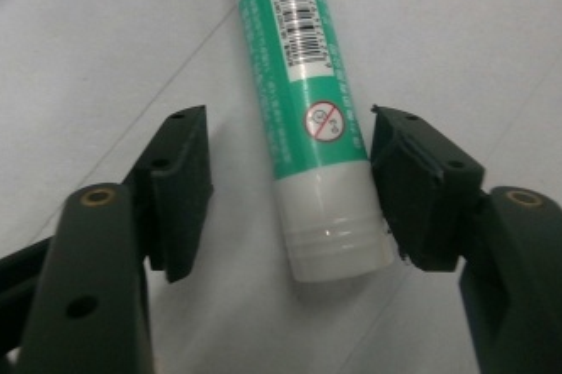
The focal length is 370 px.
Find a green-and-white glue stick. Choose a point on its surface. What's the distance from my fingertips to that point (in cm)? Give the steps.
Where the fingertips would meet: at (282, 155), depth ≈ 10.8 cm
Green-and-white glue stick: at (305, 95), depth ≈ 8.9 cm
Forward = object depth - fingertip depth = 8.9 - 10.8 = -1.9 cm
Right of the fingertips ≈ 0.5 cm
Down from the fingertips ≈ -1.4 cm
Total distance = √(forward² + right² + down²) = √((-1.9)² + 0.5² + (-1.4)²) = 2.4 cm
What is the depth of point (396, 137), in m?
0.079
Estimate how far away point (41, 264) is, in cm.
6.7
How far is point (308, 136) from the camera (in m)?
0.087
